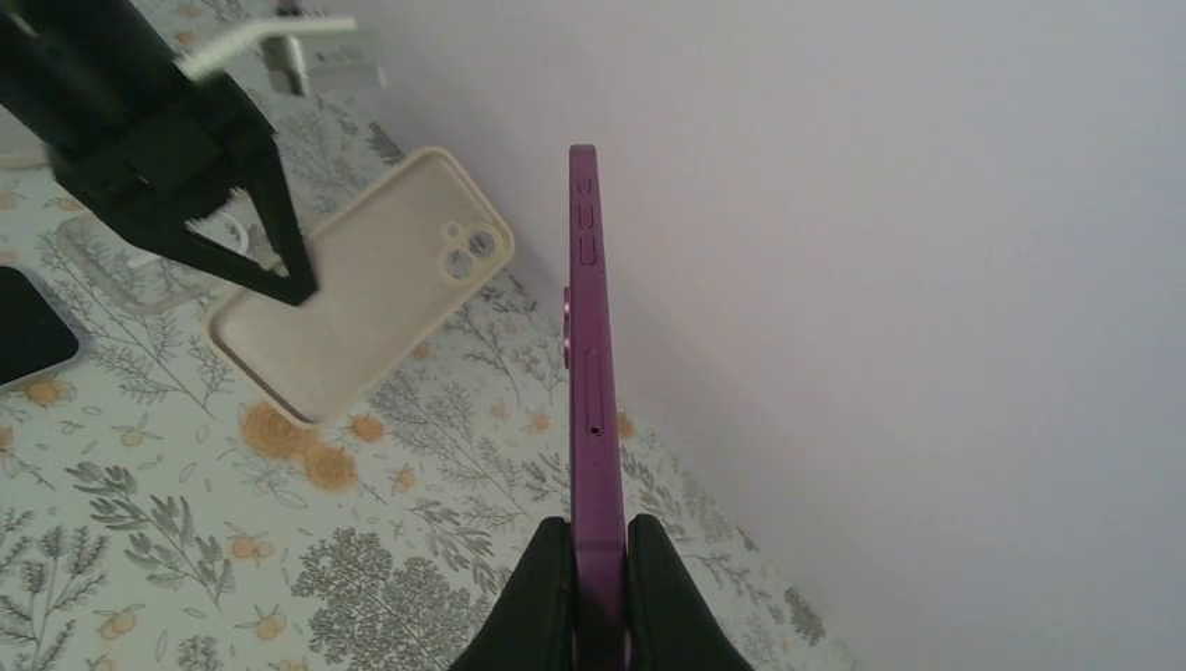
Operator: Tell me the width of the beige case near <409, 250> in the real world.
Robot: 76 mm
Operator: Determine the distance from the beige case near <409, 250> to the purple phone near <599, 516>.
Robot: 264 mm
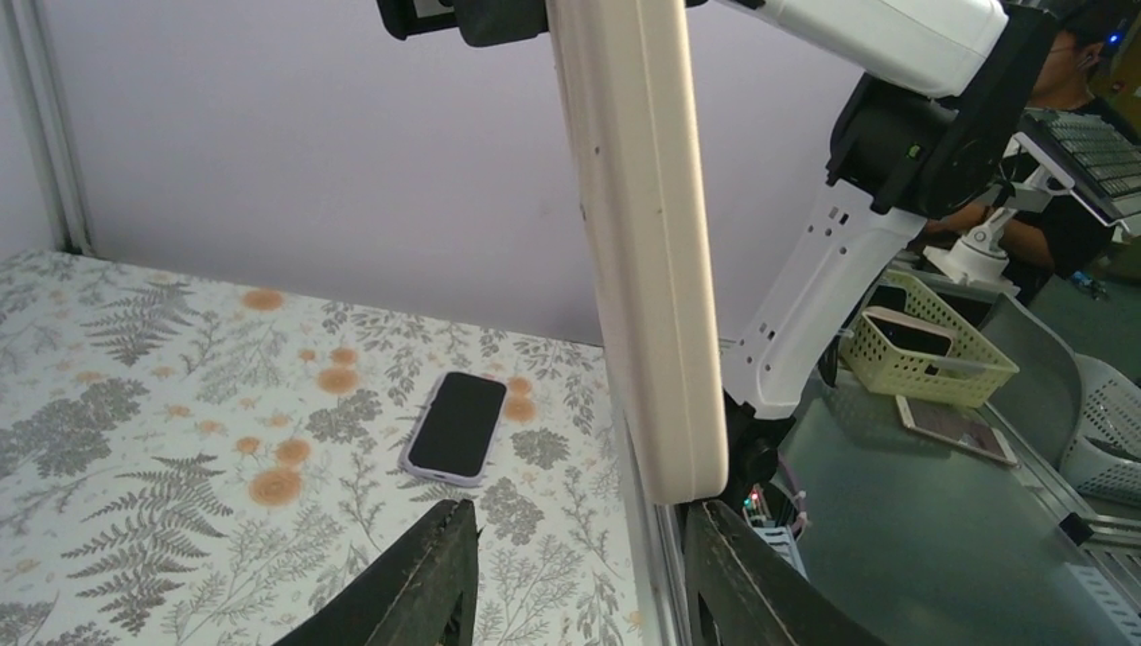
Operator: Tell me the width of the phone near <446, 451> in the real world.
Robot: 78 mm
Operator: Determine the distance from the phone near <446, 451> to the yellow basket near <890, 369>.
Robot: 630 mm
